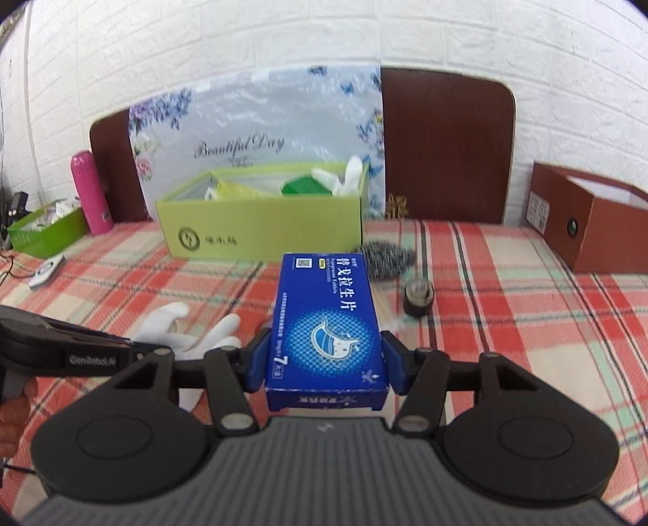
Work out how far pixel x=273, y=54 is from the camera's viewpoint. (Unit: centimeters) I'd estimate 40 centimeters.
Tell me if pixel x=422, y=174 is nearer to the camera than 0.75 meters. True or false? True.
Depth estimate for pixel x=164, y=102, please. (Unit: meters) 0.44 meters.
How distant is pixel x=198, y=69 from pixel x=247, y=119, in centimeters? Roughly 15 centimeters in a straight line.
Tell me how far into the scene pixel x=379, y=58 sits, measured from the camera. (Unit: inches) 15 inches or so.
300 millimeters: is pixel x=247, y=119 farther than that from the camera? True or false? True.
